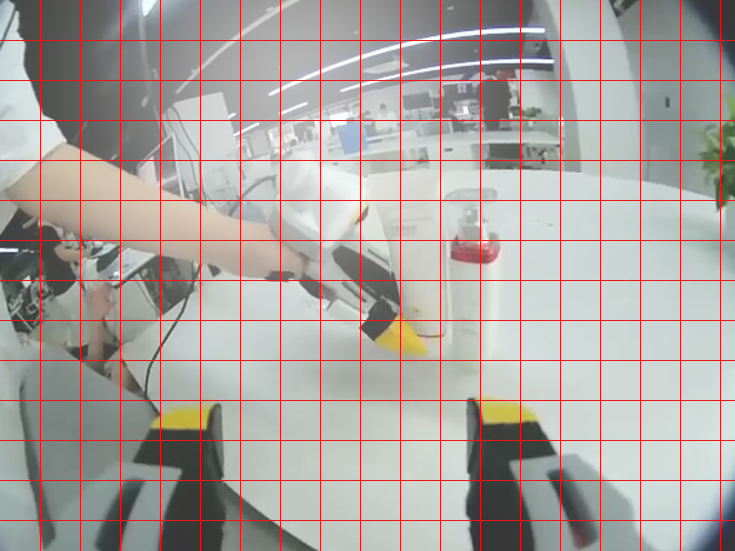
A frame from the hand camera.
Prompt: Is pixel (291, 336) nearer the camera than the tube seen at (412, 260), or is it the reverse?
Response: the tube seen at (412, 260)

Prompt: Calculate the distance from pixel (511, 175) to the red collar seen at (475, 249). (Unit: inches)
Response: 34.1 inches

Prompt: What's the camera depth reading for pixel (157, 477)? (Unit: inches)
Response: 1.7 inches

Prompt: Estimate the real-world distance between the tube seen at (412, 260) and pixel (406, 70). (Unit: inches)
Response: 242.3 inches

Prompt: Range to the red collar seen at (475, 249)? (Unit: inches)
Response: 7.8 inches

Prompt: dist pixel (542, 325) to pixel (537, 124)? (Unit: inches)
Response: 162.9 inches

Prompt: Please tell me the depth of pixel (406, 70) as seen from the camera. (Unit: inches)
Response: 183.6 inches

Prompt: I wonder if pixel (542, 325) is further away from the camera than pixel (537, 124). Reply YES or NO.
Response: NO

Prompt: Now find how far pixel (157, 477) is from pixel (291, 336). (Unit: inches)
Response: 12.7 inches

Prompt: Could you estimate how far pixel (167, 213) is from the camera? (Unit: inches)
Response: 7.9 inches

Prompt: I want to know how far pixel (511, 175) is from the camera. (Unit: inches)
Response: 34.2 inches

